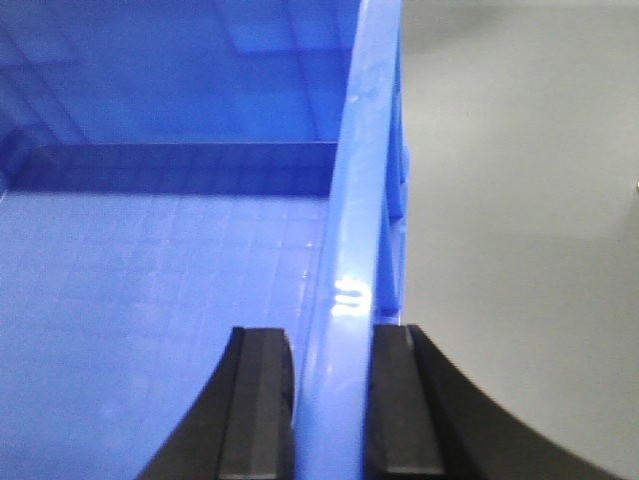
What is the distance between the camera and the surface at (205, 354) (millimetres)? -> ~296mm
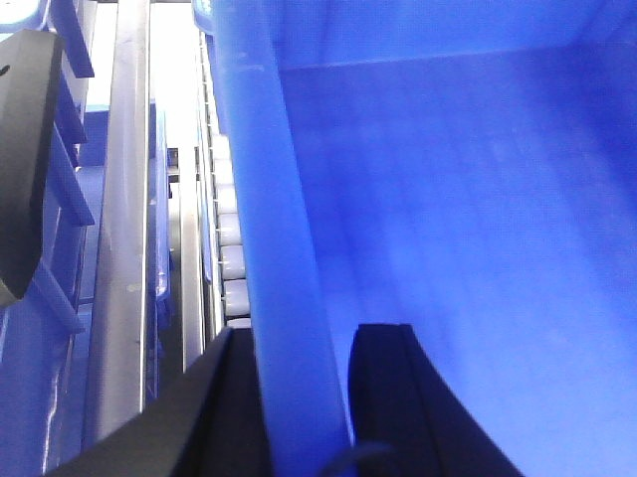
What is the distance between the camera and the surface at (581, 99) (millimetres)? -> ~332mm
